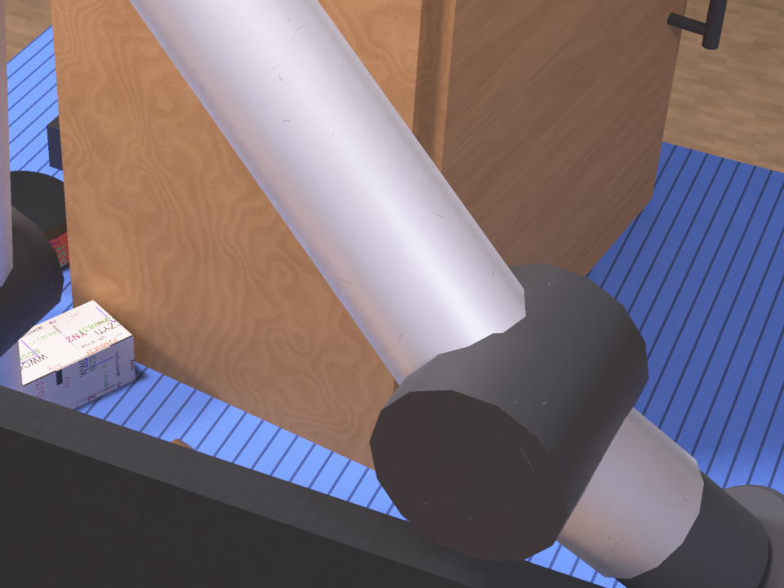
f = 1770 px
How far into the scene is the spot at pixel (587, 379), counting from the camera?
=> 22.1in
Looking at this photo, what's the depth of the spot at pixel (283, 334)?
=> 39.8in
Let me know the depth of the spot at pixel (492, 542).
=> 22.4in
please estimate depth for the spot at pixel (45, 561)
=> 27.6in
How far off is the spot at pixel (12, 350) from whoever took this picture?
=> 33.2in
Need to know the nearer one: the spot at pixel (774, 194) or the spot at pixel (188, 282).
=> The spot at pixel (188, 282)
